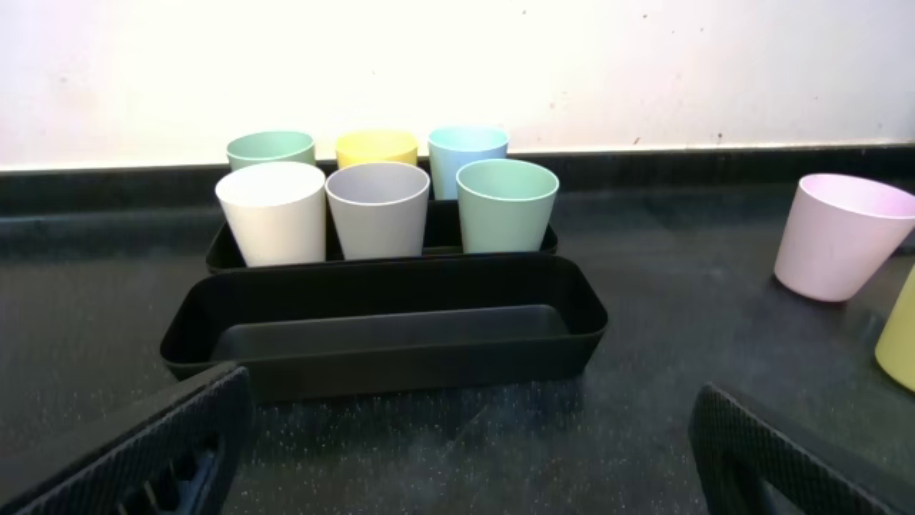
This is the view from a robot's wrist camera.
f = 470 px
Which way, and how far, should the hand shift sideways to be centered on the black tray at x=408, y=324?
4 cm left.
State the distance between the gripper fingertips and the yellow cup at x=379, y=143.
Approximately 36 cm.
Still short of the black tray at x=408, y=324 after the jaws advance 10 cm straight ahead? True or false?
True.
